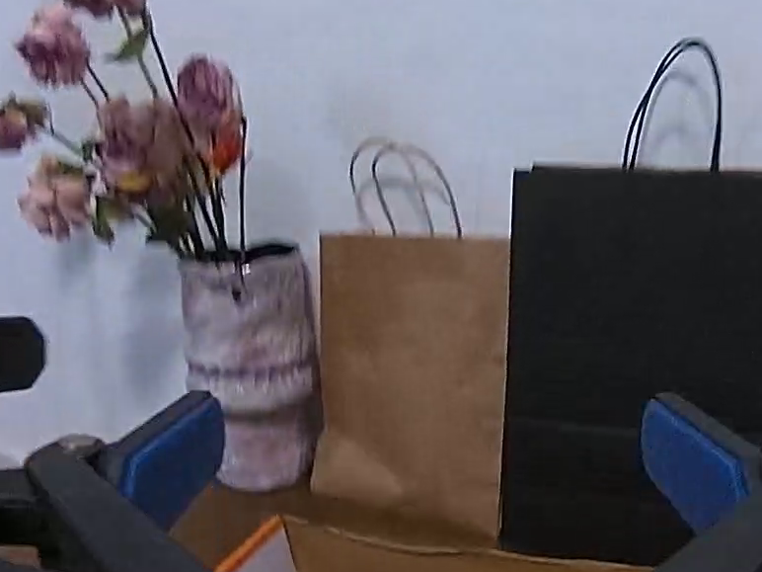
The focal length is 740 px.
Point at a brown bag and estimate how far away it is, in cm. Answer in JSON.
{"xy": [410, 307], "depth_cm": 66.8}
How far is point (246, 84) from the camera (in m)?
0.77
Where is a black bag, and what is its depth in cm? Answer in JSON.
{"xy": [689, 285], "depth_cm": 52.7}
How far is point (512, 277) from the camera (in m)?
0.58
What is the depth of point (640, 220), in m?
0.54
